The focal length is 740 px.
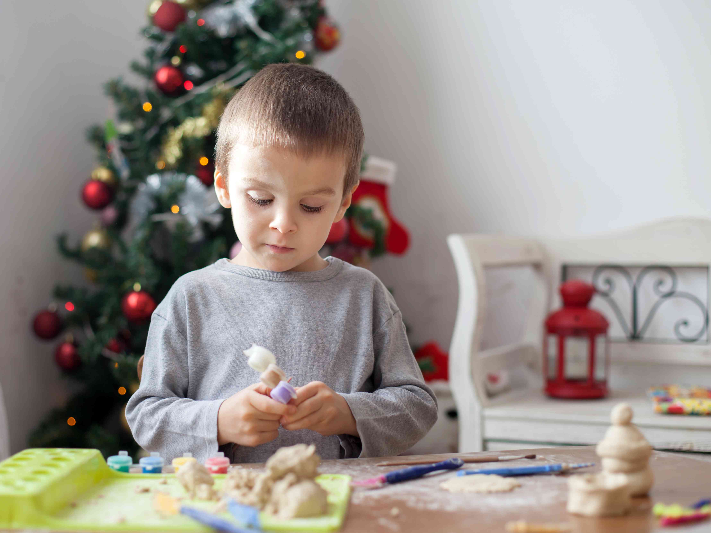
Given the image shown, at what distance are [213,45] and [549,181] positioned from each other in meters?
1.08

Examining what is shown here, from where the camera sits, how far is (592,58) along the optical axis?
7.32ft

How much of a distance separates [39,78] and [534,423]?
1.64 meters

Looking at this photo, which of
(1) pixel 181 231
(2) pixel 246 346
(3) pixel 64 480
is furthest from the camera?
(1) pixel 181 231

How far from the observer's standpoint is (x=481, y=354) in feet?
6.26

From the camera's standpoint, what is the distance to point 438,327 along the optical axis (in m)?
2.41

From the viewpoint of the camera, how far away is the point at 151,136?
1.97 m

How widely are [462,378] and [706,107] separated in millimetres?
1090

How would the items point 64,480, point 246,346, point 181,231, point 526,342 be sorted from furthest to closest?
point 526,342, point 181,231, point 246,346, point 64,480

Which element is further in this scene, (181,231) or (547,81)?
(547,81)

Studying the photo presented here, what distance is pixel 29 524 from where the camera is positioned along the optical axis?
549 millimetres

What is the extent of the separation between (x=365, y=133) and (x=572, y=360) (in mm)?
1005

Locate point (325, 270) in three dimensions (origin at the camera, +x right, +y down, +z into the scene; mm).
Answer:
(-41, 5, 1008)

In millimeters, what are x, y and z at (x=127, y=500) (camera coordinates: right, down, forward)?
(-195, 200, 623)

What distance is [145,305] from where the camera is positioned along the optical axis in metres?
1.78

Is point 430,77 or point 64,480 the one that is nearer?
point 64,480

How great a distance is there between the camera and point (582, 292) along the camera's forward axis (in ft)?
6.36

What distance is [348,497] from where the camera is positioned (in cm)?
63

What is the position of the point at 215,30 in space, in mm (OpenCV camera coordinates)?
(-357, -603, 1874)

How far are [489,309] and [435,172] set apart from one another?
1.56 ft

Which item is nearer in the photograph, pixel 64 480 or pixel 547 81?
pixel 64 480

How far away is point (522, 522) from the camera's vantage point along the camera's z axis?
57cm

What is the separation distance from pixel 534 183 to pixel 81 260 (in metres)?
1.36
